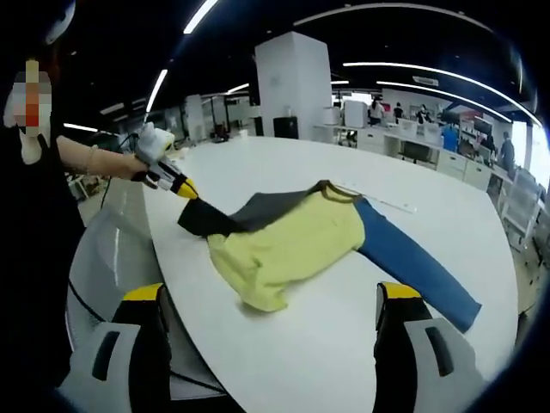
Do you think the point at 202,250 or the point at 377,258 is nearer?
the point at 377,258

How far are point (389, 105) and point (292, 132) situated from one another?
5486 millimetres

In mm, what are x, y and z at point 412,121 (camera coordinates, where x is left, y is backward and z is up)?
(-1743, -1551, 1049)

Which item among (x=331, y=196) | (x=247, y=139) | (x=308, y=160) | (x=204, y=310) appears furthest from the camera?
(x=247, y=139)

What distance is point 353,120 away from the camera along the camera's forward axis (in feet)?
7.12

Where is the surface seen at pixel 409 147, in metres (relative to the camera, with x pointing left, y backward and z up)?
(-2.344, -2.316, 1.007)

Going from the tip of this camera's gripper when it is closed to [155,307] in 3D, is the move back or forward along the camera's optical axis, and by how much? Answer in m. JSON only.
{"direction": "back", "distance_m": 0.059}

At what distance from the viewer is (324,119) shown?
2572mm

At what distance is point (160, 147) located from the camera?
1.010ft

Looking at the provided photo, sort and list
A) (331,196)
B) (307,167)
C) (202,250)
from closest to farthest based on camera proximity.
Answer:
(202,250)
(331,196)
(307,167)

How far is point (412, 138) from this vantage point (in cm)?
164.8

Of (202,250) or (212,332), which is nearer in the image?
(212,332)

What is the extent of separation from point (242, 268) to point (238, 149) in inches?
44.76

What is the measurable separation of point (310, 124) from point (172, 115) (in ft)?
15.92

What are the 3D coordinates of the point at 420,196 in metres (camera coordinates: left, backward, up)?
(-0.520, -0.477, 0.036)

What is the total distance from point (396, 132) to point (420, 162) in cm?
92.4

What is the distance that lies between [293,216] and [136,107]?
7.00m

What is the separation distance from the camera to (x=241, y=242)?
14.35 inches

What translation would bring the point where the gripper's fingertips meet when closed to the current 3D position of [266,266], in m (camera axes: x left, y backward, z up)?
(0.019, -0.147, -0.038)

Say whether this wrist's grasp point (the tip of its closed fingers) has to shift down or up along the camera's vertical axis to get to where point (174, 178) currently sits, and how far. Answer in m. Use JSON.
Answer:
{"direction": "up", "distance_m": 0.118}

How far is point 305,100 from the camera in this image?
105.27 inches

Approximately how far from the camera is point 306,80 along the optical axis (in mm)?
2540

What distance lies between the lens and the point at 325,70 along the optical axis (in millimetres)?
2712

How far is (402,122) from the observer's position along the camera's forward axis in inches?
65.13

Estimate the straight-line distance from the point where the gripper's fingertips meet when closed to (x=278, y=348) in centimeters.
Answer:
14.3

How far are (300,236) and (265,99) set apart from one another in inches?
138.89
